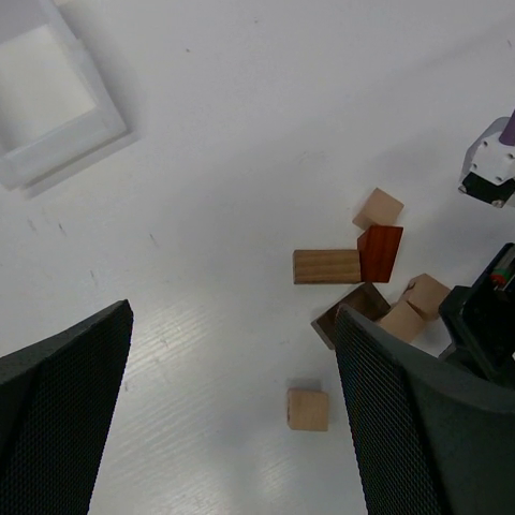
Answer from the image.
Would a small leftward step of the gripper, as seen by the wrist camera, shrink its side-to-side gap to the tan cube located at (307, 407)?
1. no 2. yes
1
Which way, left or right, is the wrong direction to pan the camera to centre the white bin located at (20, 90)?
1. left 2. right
2
